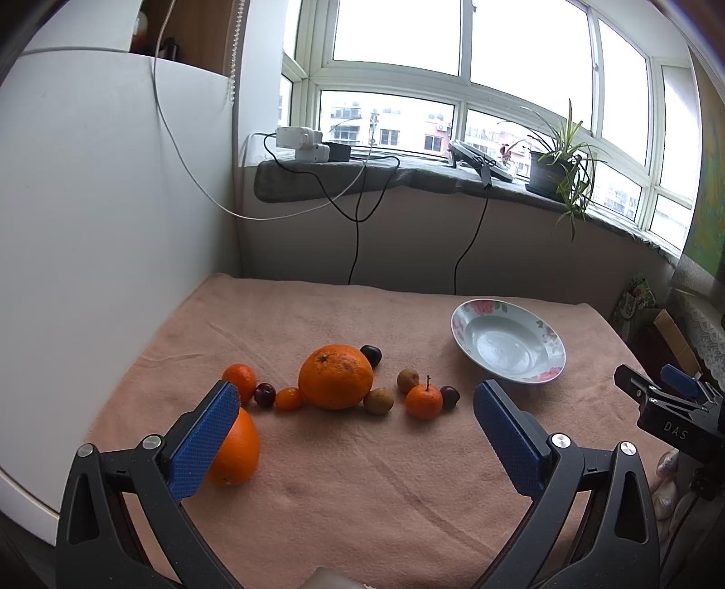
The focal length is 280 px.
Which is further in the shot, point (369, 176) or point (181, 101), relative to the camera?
point (369, 176)

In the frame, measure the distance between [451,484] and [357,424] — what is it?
0.358 ft

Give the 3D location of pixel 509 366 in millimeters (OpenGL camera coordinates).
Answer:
(203, -87, -323)

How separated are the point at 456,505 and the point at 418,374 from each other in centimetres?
16.7

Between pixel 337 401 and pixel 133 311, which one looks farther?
pixel 133 311

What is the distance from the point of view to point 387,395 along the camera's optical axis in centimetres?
26.6

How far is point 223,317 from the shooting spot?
0.381 m

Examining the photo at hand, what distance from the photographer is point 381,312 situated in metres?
0.418

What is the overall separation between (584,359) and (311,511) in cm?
44.8

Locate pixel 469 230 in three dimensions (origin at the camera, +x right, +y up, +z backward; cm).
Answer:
(24.5, 15.4, -55.7)

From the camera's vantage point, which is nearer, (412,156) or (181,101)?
(181,101)

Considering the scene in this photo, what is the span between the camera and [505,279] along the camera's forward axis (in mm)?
617

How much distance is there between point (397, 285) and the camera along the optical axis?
62.5 cm

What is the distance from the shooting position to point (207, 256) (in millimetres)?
460

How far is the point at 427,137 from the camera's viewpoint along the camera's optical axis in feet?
3.780

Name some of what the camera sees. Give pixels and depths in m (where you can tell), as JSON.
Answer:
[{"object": "white panel", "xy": [113, 227]}, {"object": "floral plate", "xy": [551, 345], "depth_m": 0.332}]

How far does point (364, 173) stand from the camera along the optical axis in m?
0.511

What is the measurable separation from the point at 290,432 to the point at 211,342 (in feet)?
0.579
